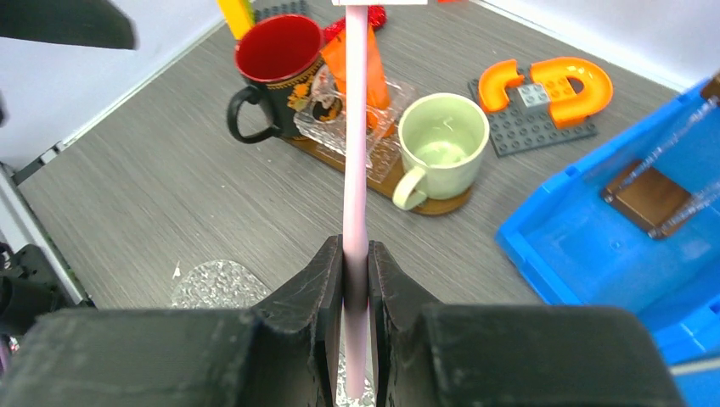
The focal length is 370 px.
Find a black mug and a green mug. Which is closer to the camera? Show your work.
Black mug: at (278, 59), depth ≈ 47.6 cm
Green mug: at (443, 129), depth ≈ 42.0 cm
Depths: 42.0 < 47.6
Answer: green mug
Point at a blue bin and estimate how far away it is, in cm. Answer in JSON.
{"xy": [588, 260], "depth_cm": 39.7}
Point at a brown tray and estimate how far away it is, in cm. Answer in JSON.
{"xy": [433, 208], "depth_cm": 42.1}
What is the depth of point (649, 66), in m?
0.494
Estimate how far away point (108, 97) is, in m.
0.666
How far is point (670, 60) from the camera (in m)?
0.477
